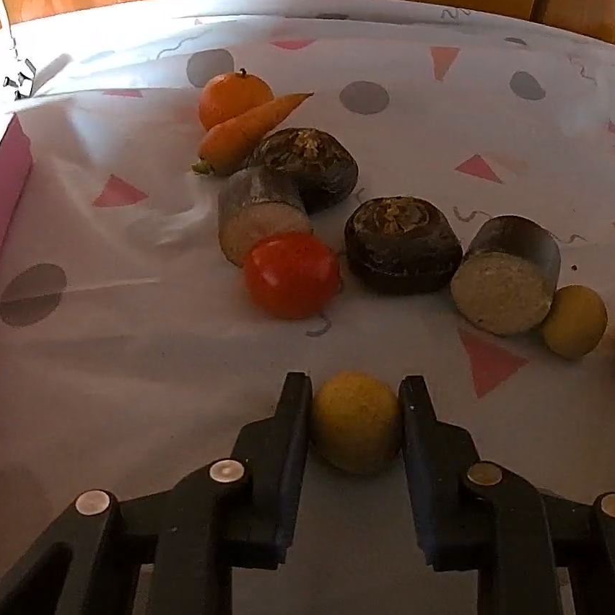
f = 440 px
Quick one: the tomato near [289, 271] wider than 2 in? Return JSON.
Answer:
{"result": false}
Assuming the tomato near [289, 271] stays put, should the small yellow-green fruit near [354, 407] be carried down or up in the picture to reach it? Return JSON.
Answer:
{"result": "up"}
